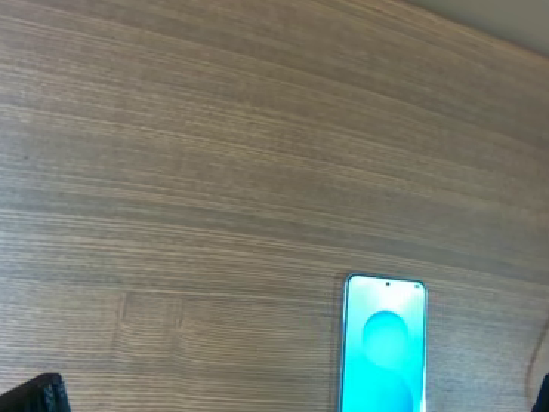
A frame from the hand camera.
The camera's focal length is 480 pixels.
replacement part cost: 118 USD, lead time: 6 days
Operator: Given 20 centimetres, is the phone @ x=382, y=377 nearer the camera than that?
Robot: No
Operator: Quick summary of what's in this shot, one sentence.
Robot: A phone with its screen lit lies on a brown wood-grain surface, with black gripper tips poking in at the bottom corners.
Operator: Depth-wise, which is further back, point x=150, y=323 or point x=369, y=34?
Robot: point x=369, y=34
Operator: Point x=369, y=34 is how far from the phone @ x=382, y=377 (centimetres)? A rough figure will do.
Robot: 29
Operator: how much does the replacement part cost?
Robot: The replacement part costs 118 USD.
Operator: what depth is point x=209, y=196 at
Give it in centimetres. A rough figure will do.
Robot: 35
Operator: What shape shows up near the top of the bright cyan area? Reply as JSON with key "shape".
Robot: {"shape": "circle"}
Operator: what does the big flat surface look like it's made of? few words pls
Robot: wood or wood-look laminate
